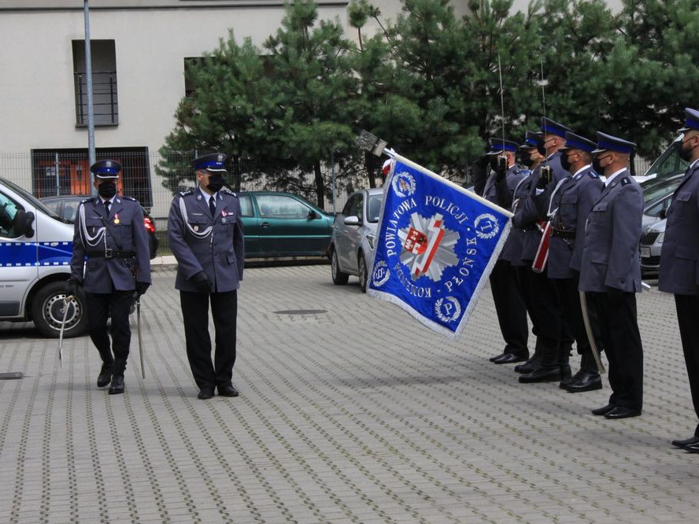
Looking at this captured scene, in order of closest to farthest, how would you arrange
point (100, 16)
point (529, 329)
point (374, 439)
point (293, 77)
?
1. point (374, 439)
2. point (529, 329)
3. point (293, 77)
4. point (100, 16)

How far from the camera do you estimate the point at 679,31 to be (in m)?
29.0

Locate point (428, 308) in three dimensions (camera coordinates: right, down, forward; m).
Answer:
(0.68, 0.40, 10.71)

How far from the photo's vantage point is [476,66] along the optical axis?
28.7 meters

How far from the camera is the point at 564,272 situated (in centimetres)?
962

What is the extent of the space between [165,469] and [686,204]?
11.4ft

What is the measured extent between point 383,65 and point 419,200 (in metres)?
18.9

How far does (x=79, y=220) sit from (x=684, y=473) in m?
5.76

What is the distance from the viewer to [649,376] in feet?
34.5

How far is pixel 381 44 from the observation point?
29.3 meters

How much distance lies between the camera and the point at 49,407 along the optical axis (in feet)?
32.0

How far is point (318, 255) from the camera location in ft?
86.5

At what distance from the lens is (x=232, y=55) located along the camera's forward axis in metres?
29.4

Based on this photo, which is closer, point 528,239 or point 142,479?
point 142,479

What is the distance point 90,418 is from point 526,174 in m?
4.45

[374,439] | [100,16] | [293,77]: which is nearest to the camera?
[374,439]

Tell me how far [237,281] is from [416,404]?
1787 mm

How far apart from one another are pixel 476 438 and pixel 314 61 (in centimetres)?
2205

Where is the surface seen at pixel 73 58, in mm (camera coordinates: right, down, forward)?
(-7793, -5747, 34955)

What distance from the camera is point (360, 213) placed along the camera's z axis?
19.9 m

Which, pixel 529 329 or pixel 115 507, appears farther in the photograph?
pixel 529 329

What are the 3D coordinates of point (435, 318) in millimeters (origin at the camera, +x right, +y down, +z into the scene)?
(745, 486, 10697)

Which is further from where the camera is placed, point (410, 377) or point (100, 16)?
point (100, 16)
